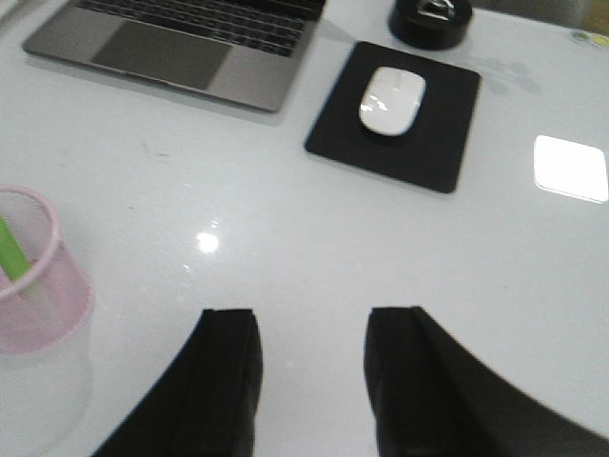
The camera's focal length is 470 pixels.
> So how far away from us is the point at (125,391) in this picture in inches?
Around 13 inches.
> Checking: how far is the point at (241,173) from the point at (191,152) in inches?
Around 2 inches.
> Guess how far the point at (241,173) is from the lens. In inches, please.
Around 18 inches.
> Which is closer to the camera if you compare the point at (588,42) and the point at (99,382)?
The point at (99,382).
> Tell me how far into the scene the point at (516,411) sits, measured from the camera. In inches, please.
Around 3 inches.
> Give me the range from the camera to the point at (45,162). In inches, please.
Around 18 inches.
> Depth of the point at (191,152) from the viewer in inches?
Around 19 inches.
